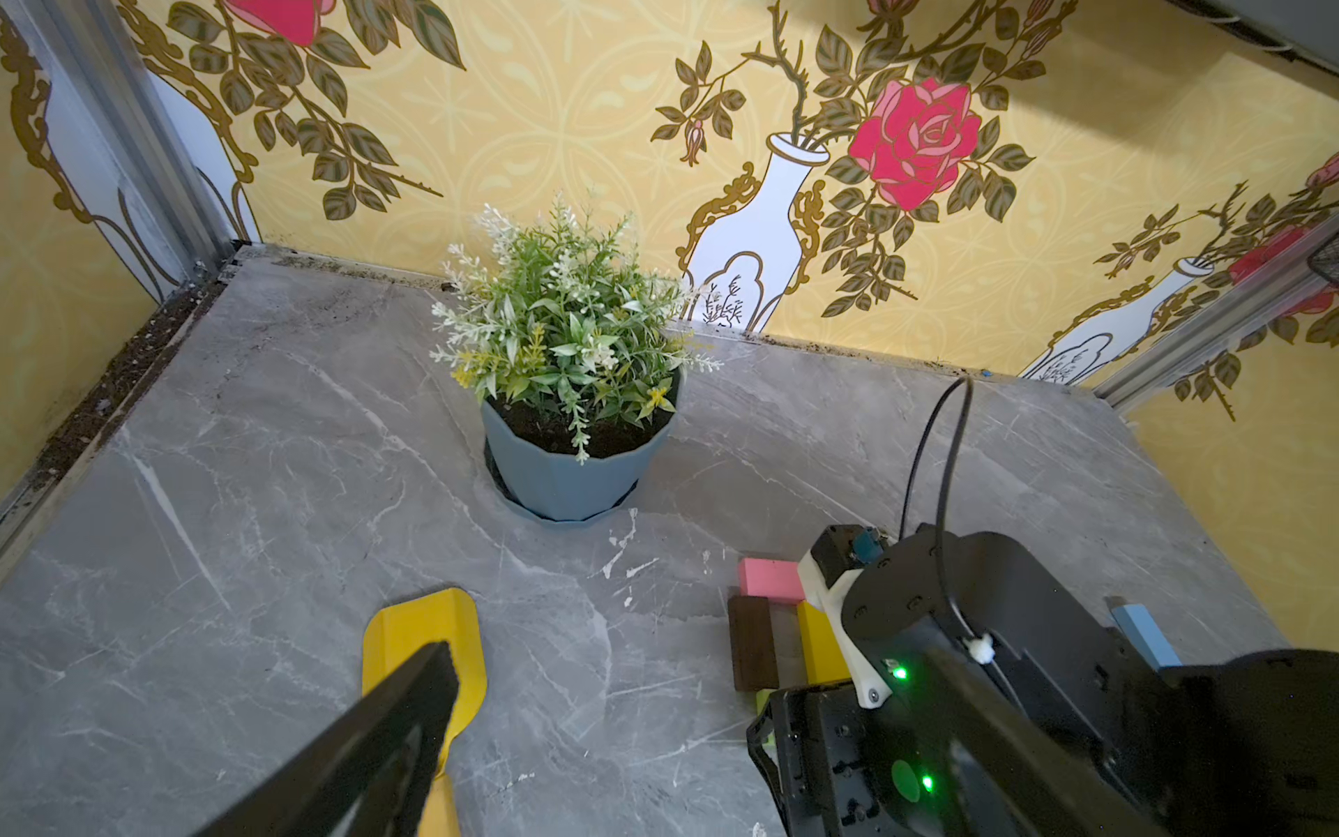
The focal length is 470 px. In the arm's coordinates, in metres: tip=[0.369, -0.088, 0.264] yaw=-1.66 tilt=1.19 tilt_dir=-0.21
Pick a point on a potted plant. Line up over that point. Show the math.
Potted plant: at (574, 406)
Going straight down, the gripper lands at: (559, 774)
Offset right in the image ≈ -0.027 m, after correcting for the viewing angle (in raw pixels, the point is right of the landing spot)
Offset up in the image ≈ 0.134 m
Image right, in the arm's axes = (cos(yaw), sin(yaw)) = (cos(-1.66), sin(-1.66)) = (-0.089, -0.996)
Image up, in the arm's axes = (-sin(yaw), cos(yaw)) = (0.996, -0.089)
Move = offset right × image right + offset up × image up = -0.027 × (-0.089, -0.996) + 0.134 × (0.996, -0.089) = (0.136, 0.015) m
New position = tip + move = (0.369, -0.088) + (0.136, 0.015) = (0.505, -0.073) m
Distance to move = √(0.136² + 0.015²) = 0.137 m
Lined up before the move (within 0.02 m)? 0.137 ≥ 0.02, so no
